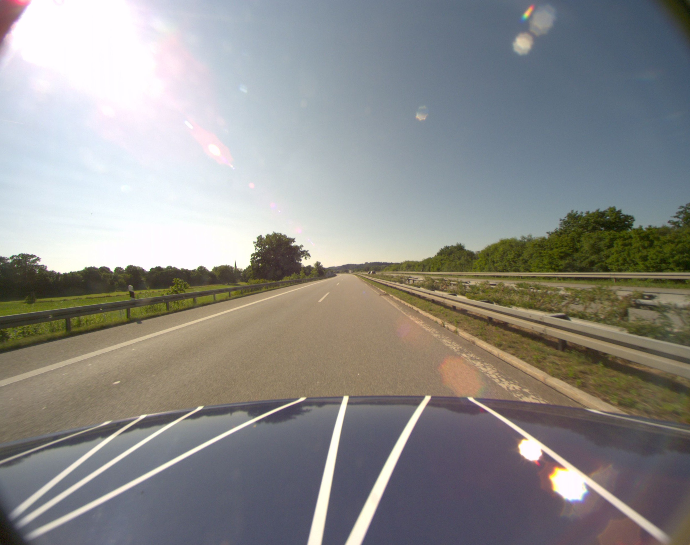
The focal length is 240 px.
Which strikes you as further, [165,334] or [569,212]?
[569,212]

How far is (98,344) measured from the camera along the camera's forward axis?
625 cm

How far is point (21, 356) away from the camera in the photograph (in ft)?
17.9

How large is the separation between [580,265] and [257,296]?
2536 centimetres

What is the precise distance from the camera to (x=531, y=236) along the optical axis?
91.9 ft

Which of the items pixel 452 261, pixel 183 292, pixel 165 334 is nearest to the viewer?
pixel 165 334

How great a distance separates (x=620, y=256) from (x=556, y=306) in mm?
18683

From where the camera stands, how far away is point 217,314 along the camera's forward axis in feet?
34.2

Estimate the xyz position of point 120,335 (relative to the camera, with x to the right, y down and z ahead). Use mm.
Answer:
(-6677, 1776, 7176)

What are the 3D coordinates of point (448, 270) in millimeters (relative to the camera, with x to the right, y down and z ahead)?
(19200, -903, 45604)

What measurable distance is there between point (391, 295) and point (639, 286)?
13.2 metres

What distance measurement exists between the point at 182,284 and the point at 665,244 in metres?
36.5

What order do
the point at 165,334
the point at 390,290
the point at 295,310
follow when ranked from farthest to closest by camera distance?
the point at 390,290 > the point at 295,310 > the point at 165,334

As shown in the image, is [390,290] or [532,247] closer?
[390,290]

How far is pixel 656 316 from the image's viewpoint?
3.47 metres

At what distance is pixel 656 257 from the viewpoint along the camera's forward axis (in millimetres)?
14411

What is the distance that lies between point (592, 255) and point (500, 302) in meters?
20.3

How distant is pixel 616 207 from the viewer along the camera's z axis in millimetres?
31114

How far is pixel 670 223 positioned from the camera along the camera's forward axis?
1064 inches

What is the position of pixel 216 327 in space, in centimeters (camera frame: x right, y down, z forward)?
(-427, 171, 794)

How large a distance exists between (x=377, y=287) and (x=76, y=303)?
62.2ft

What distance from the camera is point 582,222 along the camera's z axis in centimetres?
3126
